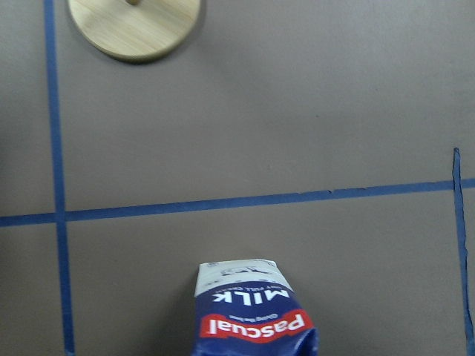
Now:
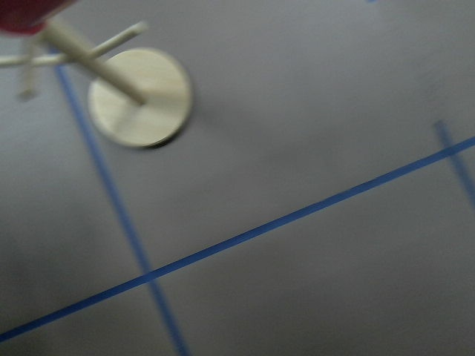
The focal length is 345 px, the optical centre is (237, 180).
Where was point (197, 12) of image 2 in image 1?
out of view
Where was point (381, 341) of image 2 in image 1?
out of view
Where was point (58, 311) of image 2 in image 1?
out of view
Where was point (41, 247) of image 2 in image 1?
out of view
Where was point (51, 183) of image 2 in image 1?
out of view
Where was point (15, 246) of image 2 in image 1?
out of view
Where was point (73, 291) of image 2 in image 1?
out of view
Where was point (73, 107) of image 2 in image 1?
out of view
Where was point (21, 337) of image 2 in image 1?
out of view
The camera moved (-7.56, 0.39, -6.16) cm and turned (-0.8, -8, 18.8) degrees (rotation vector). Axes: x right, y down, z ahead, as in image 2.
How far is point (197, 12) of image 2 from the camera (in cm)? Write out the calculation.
In image 1: out of view, so can't triangulate
Depth by eye ~ 42.2 cm
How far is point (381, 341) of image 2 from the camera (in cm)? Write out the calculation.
In image 1: out of view, so can't triangulate
Depth by eye ~ 39.6 cm
